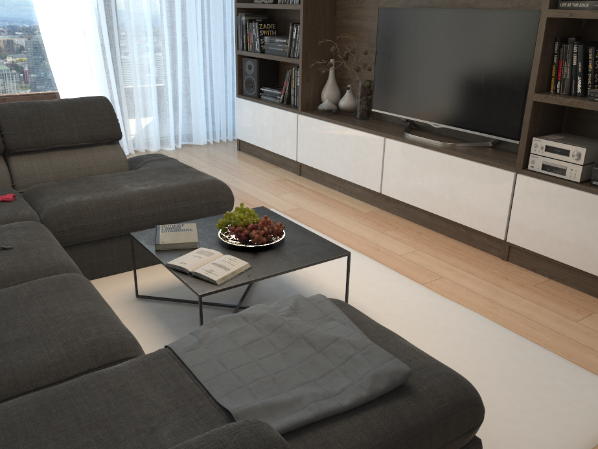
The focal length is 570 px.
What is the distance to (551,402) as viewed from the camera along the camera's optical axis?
6.69 feet

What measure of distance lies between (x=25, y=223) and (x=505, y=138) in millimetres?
2518

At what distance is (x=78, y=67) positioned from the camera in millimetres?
4593

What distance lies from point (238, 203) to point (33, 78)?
235 cm

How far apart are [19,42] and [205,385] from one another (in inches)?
175

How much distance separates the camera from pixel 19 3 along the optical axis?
4.73 meters

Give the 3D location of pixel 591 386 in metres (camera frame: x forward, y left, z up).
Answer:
(2.13, -1.08, -0.60)

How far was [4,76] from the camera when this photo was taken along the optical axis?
486cm

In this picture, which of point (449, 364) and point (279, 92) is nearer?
point (449, 364)

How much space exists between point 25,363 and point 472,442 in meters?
1.22

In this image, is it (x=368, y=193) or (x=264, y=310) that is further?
(x=368, y=193)

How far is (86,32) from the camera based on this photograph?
4.63m

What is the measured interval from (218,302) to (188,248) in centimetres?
38

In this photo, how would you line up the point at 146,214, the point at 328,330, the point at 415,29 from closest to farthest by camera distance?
1. the point at 328,330
2. the point at 146,214
3. the point at 415,29

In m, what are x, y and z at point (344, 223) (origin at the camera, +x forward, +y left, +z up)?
(3.70, -0.29, 0.00)

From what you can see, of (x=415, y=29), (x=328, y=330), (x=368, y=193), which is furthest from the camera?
(x=368, y=193)

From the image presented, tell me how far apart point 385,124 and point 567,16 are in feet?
5.16

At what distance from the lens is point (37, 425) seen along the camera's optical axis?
130cm

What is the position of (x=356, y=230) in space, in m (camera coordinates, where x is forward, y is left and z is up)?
(3.60, -0.36, -0.04)

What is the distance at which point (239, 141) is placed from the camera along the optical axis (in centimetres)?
545

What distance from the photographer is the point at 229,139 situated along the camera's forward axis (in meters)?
5.78

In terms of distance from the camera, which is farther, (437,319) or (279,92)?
(279,92)

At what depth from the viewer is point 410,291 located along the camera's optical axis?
2808 mm
